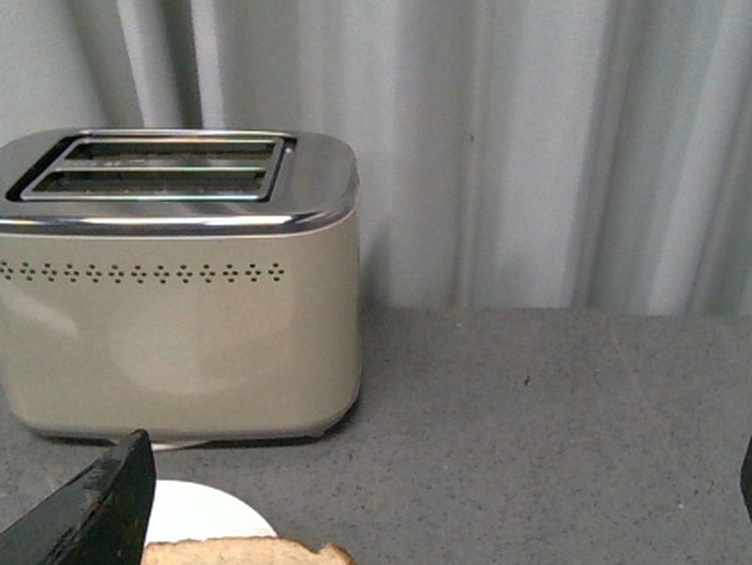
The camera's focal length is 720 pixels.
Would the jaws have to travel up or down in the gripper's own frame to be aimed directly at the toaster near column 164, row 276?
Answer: down
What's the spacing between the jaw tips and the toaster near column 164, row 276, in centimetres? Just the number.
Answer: 34.7
